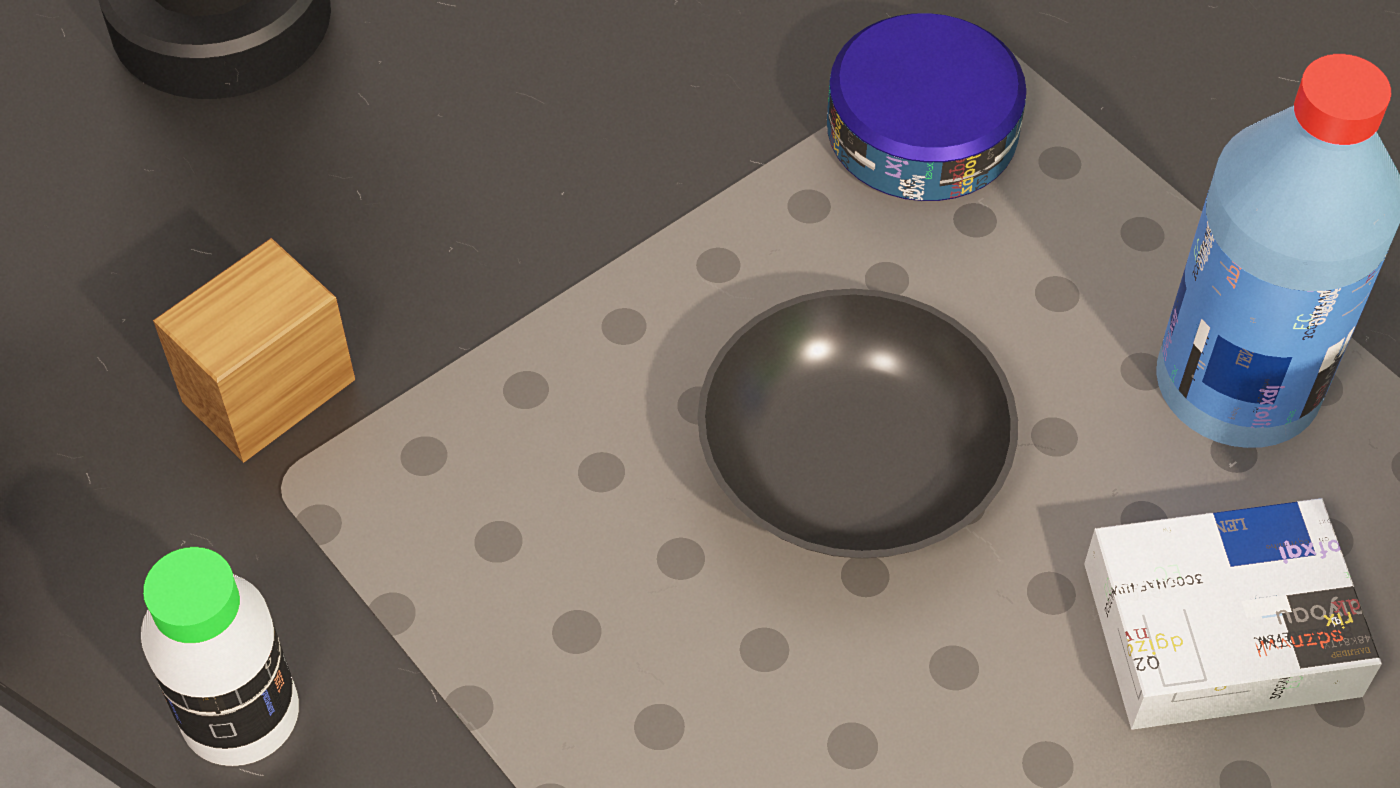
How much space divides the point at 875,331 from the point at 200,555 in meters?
0.294

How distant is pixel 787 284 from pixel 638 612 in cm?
16.8

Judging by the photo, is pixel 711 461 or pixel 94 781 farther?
pixel 94 781

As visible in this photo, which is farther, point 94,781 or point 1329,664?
point 94,781

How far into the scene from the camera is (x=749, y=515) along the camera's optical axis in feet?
2.711

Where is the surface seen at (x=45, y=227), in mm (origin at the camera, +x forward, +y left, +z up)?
(944, 283, 72)

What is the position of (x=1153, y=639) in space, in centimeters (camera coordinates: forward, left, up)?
(79.8, -16.6, -9.0)

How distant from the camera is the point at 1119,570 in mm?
814

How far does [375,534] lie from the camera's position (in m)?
0.856

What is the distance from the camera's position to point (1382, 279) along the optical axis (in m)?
0.928

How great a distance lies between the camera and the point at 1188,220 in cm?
94.3

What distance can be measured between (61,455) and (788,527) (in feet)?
0.968

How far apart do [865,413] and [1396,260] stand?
0.245 metres

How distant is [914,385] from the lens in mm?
887

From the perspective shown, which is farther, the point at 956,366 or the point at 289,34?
the point at 289,34

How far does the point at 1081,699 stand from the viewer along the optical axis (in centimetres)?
81.7

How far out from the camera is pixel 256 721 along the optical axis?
0.783 meters

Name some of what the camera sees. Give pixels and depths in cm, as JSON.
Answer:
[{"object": "can", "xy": [925, 106], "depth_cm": 93.3}, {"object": "box", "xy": [1229, 613], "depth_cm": 80.4}]
